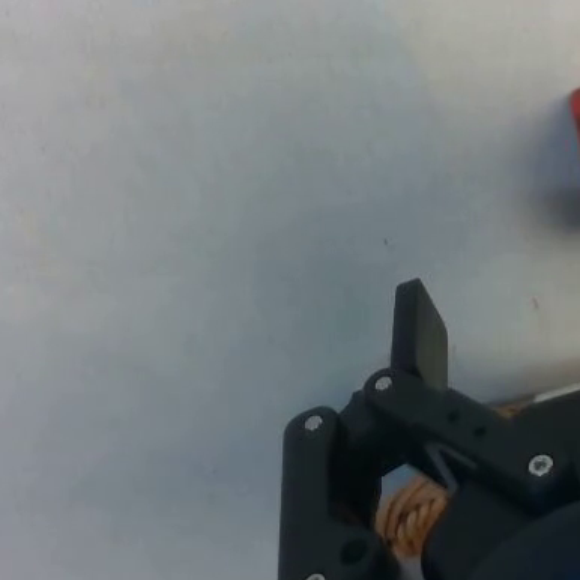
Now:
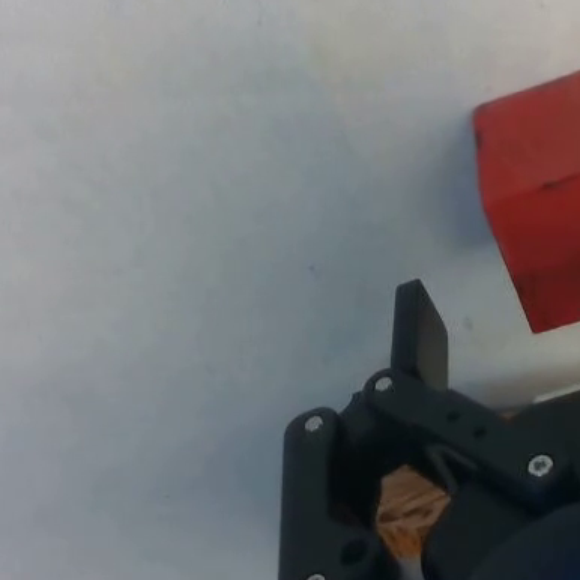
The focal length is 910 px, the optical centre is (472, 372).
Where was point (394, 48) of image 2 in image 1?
[494, 19]
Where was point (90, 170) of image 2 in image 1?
[170, 134]
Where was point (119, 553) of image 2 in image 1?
[154, 532]
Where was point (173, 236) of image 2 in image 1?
[247, 206]
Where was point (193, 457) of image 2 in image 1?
[241, 435]
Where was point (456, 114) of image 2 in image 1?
[548, 90]
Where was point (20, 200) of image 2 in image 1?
[93, 163]
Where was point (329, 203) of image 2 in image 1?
[409, 177]
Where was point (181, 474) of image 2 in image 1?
[227, 452]
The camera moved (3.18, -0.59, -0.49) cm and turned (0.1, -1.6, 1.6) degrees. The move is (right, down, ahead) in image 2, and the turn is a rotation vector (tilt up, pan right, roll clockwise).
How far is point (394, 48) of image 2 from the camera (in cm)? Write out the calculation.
Same point in image 1: (494, 19)
Lens distortion: small
Corrected for the turn = (494, 19) rotated by (-0.1, 1.6, -1.6) degrees = (510, 20)
Shift in x = 510 - 394 = 116 px
Pixels from centre = 510 - 472 = 38 px
Depth = (focal length × move right - pixels from centre × move ahead) / shift = (910 × 3.18 - 38 × (-0.49)) / 116 = (2893.8 - (-18.62)) / 116 = 2912.42 / 116 = 25.1 cm
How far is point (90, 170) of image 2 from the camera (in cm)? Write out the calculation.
Same point in image 1: (170, 134)
Lens distortion: small
Corrected for the turn = (170, 134) rotated by (-0.1, 1.6, -1.6) degrees = (192, 146)
Shift in x = 192 - 90 = 102 px
Pixels from centre = 192 - 472 = -280 px
Depth = (focal length × move right - pixels from centre × move ahead) / shift = (910 × 3.18 - (-280) × (-0.49)) / 102 = (2893.8 - 137.2) / 102 = 2756.6 / 102 = 27.0 cm
